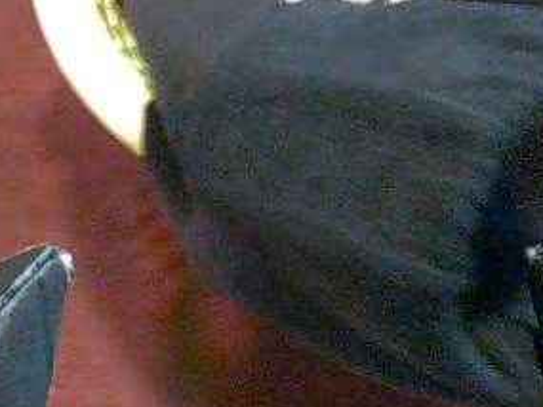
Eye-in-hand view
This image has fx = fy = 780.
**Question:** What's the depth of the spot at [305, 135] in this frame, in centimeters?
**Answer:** Approximately 10.6 cm.

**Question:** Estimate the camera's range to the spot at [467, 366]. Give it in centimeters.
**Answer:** Approximately 10.3 cm.

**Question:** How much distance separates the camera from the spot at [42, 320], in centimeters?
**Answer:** Approximately 9.8 cm.

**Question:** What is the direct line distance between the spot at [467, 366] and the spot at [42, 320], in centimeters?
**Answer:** Approximately 5.5 cm.

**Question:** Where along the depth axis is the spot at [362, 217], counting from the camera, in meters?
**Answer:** Approximately 0.100 m.

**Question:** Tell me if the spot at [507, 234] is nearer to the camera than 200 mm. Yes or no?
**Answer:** Yes.

